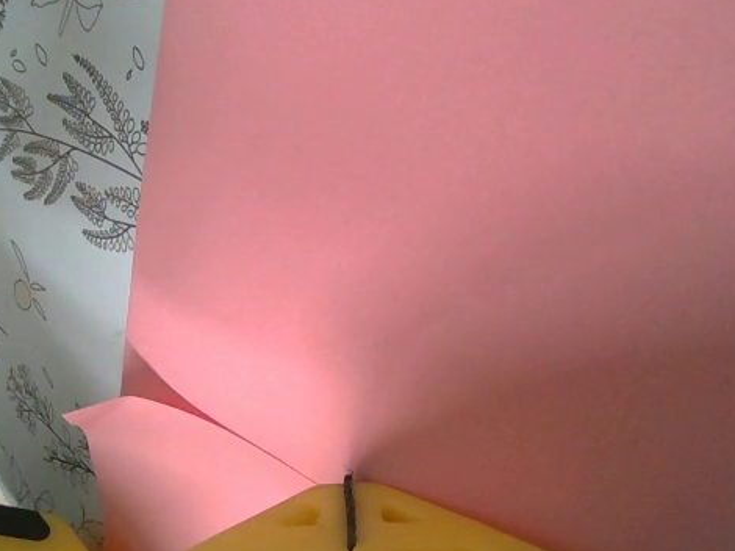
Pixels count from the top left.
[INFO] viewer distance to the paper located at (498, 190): 7.3 cm
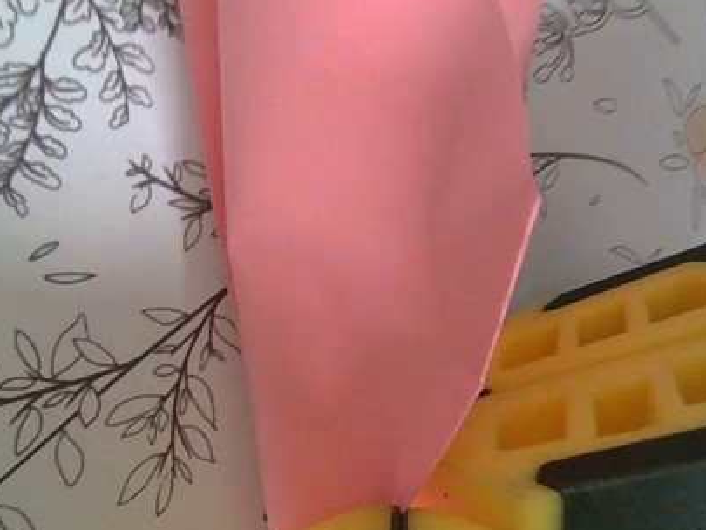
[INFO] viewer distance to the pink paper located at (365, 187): 10.8 cm
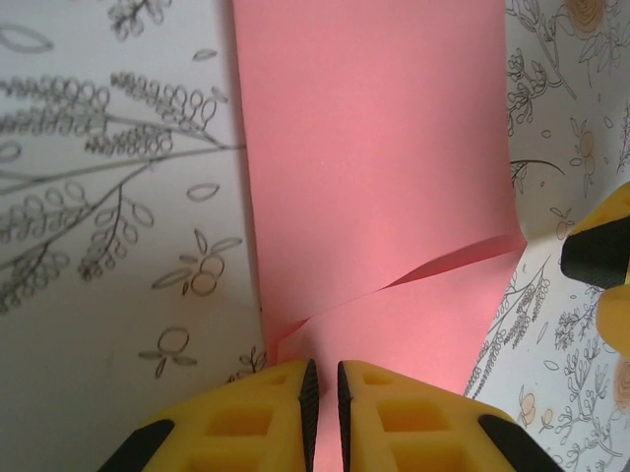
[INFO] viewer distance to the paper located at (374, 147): 10.1 cm
